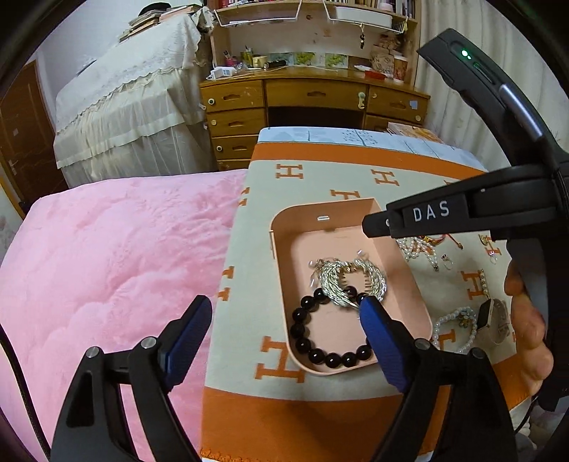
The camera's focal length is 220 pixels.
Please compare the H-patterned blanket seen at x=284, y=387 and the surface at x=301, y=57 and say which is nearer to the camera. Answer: the H-patterned blanket seen at x=284, y=387
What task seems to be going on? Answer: Sorting jewelry into a tray
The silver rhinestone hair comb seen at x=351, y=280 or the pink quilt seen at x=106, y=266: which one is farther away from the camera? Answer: the pink quilt
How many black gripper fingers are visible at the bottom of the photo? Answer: There are two black gripper fingers.
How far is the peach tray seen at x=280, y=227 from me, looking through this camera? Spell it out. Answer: twenty-five centimetres
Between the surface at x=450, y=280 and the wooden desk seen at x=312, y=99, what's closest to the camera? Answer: the surface at x=450, y=280
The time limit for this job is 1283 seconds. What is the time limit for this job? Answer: 1283 seconds
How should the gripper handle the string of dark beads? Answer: Grip gently and lift slowly
